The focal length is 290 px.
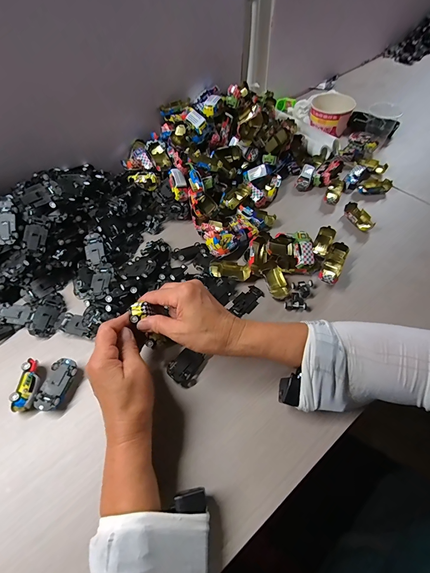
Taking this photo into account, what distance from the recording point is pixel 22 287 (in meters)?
0.453

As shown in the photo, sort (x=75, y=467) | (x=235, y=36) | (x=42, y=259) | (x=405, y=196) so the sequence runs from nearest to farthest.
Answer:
(x=75, y=467) < (x=42, y=259) < (x=405, y=196) < (x=235, y=36)

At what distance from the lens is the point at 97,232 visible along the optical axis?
48.4cm

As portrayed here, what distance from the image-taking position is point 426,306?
416 mm

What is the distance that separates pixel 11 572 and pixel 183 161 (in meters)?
0.572

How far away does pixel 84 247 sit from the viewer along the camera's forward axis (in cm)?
47.2

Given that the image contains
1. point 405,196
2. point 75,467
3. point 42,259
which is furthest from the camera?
point 405,196

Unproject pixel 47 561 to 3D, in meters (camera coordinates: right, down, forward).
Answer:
(-0.164, 0.268, 0.282)

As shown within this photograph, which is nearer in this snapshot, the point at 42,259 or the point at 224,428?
the point at 224,428

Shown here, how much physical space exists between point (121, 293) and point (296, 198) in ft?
1.220

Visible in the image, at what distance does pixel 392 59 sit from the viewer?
77.7 centimetres

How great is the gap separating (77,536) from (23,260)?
35.3 centimetres

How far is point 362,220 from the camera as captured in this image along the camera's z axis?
511 millimetres

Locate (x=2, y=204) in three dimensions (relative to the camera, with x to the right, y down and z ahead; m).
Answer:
(-0.313, -0.121, 0.425)

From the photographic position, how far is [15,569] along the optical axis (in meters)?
0.280

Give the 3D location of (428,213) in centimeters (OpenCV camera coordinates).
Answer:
(36.5, -12.5, 49.4)

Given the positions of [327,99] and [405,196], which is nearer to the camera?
[405,196]

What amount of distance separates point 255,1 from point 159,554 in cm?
82.6

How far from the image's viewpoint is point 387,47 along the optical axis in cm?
79.6

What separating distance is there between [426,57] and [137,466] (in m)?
1.060

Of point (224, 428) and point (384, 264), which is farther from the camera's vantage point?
point (384, 264)

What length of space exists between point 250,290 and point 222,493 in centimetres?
26.2

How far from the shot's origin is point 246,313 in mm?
427
